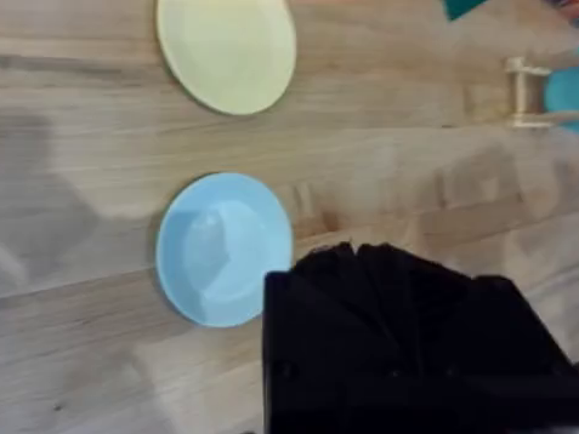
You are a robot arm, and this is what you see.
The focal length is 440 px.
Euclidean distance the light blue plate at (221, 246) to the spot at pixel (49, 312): 4.8 inches.
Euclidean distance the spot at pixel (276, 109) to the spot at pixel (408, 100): 6.7 inches.
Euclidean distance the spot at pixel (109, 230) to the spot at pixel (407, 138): 12.2 inches.
